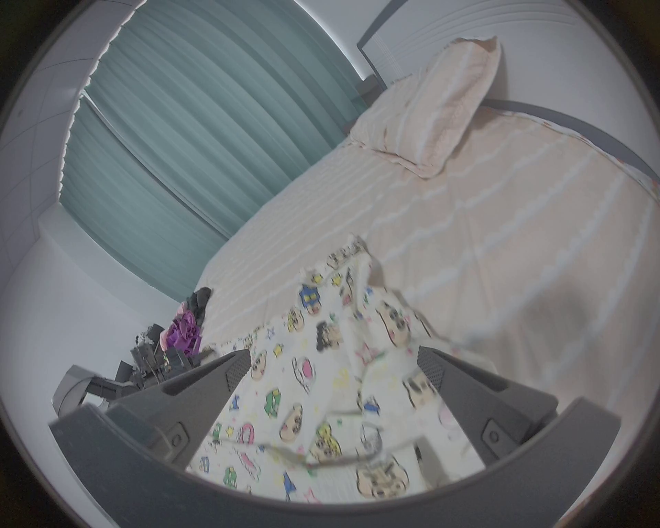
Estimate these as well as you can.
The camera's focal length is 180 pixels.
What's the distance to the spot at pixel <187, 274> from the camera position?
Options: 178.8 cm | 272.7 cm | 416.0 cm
178.8 cm
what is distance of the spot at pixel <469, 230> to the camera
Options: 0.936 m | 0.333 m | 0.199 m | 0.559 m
0.199 m
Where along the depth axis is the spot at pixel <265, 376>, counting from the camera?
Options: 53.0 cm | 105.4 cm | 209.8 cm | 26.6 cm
26.6 cm
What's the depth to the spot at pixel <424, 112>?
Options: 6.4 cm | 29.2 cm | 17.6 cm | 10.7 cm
29.2 cm
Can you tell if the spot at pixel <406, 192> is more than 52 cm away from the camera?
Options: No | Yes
No
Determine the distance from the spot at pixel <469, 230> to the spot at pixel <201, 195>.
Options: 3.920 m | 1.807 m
1.807 m
